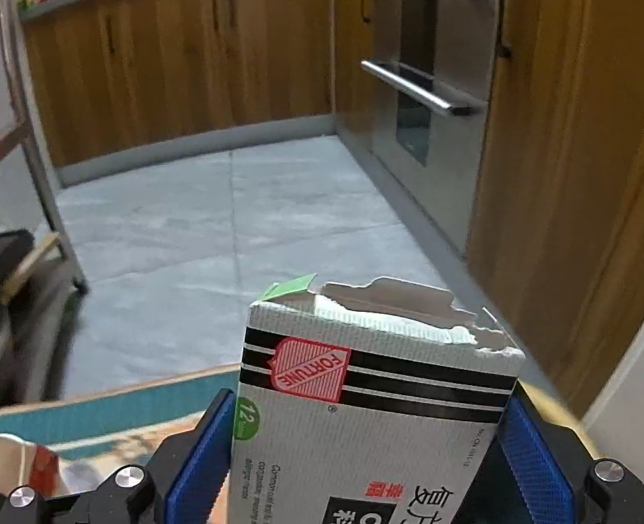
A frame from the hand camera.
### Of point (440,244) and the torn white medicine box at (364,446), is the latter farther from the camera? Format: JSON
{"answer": false}

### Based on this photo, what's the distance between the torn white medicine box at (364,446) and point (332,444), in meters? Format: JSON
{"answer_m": 0.008}

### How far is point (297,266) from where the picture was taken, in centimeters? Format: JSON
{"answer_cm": 96.1}

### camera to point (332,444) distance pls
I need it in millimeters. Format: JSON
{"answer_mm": 97}

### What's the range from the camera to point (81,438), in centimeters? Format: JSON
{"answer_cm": 35.8}

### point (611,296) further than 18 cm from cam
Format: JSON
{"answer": true}

